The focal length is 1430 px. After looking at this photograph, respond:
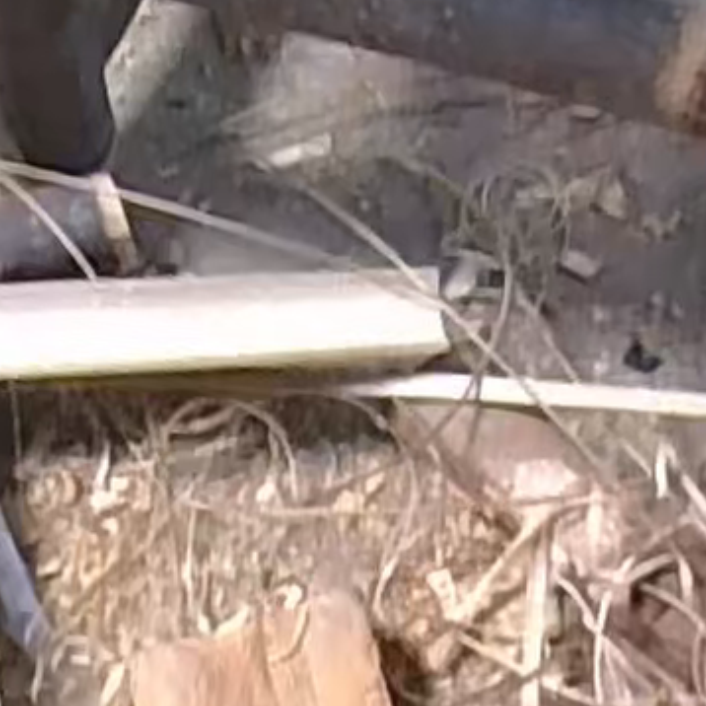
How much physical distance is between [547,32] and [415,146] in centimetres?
26.0

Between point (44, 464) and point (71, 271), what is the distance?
4.09 inches

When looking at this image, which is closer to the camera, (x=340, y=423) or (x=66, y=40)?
(x=66, y=40)

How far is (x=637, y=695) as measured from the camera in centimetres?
67.6

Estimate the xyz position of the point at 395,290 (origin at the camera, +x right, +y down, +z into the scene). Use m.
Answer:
(0.021, -0.031, 0.725)

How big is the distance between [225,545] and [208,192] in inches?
9.13

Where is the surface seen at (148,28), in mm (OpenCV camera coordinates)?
(-129, -204, 895)

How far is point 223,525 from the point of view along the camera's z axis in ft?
2.35

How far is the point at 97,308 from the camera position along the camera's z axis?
28.49 inches

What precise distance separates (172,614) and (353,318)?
6.80 inches

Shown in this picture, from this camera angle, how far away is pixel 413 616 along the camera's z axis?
696 mm

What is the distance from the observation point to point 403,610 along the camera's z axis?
2.286 feet

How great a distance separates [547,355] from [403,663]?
0.18 m

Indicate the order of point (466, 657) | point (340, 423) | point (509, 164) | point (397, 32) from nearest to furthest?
point (397, 32) < point (466, 657) < point (340, 423) < point (509, 164)

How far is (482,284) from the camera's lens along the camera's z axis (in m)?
0.78

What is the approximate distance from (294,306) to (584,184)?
21.1 centimetres

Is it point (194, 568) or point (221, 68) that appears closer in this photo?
point (194, 568)

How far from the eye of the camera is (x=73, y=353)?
723 millimetres

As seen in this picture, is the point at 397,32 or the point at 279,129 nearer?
the point at 397,32

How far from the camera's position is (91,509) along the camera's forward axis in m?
0.71

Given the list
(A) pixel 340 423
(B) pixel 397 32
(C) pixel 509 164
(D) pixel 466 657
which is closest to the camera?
(B) pixel 397 32

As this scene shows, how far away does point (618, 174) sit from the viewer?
0.84 m

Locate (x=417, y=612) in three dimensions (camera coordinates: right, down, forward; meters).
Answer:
(0.031, 0.126, 0.696)
